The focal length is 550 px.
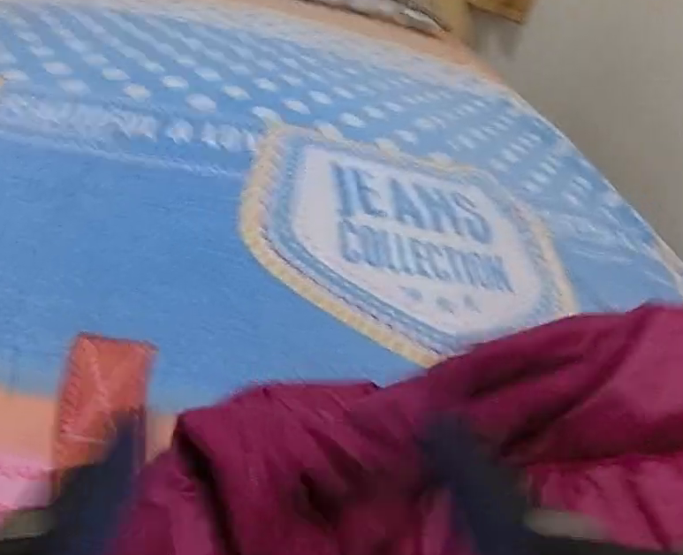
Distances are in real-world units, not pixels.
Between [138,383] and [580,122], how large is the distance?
2011 mm

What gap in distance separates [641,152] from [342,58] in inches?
49.31

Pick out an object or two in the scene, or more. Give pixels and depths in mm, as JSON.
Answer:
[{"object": "blue blanket", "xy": [89, 198], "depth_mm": 372}, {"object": "white badge", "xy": [410, 241], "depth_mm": 473}]

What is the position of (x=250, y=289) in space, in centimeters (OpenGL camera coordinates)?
(-6.0, -0.8, -35.6)

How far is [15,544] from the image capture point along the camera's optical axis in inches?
2.37

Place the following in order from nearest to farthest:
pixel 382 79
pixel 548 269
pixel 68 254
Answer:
pixel 68 254
pixel 548 269
pixel 382 79

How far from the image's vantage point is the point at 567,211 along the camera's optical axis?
67.1 centimetres

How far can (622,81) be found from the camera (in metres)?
1.65

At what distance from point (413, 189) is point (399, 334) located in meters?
0.23

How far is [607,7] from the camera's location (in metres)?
1.66

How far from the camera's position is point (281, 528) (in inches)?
8.09

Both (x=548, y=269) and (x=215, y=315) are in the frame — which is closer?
(x=215, y=315)

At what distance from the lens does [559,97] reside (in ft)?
6.22

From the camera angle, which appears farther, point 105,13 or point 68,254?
point 105,13

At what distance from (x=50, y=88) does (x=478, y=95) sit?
0.76 metres

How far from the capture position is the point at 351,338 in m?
0.35

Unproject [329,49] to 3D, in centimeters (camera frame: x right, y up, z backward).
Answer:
(-1.6, 40.7, -90.6)

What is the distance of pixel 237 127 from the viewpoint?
21.19 inches
